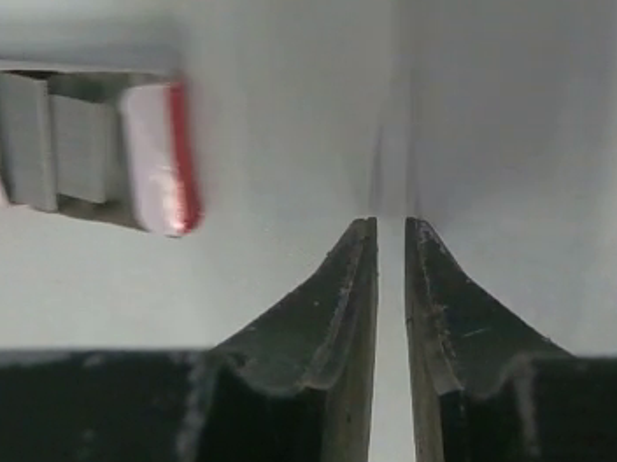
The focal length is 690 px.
Is the gripper to the left of the box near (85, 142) in the image?
no
After a 60mm push forward along its pointing axis, is the end effector still shy of the box?
no
